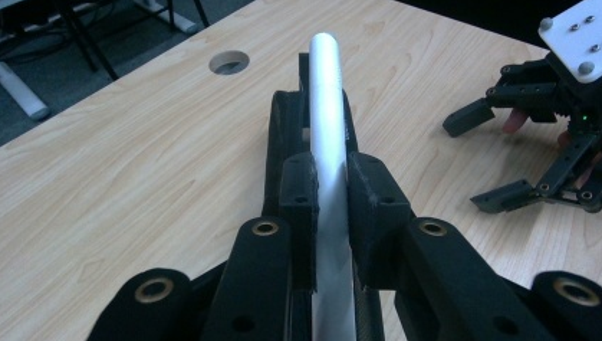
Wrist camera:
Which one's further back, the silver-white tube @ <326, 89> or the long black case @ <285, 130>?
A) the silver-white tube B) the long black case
B) the long black case
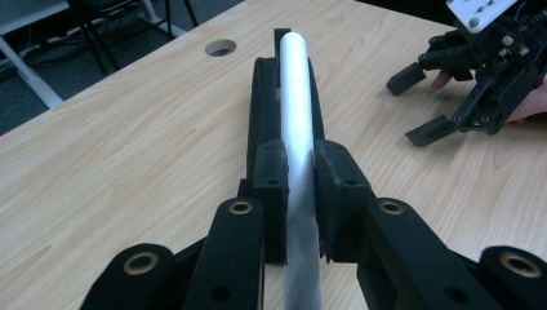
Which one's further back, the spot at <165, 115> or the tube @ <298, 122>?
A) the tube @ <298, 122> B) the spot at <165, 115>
B) the spot at <165, 115>
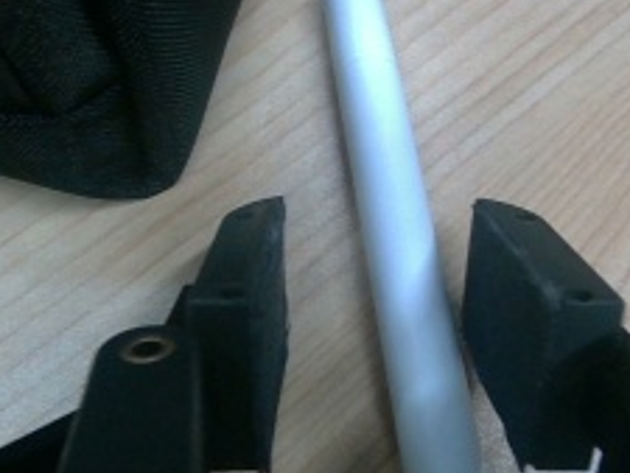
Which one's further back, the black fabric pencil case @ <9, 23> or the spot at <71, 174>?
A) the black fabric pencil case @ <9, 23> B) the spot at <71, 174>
B) the spot at <71, 174>
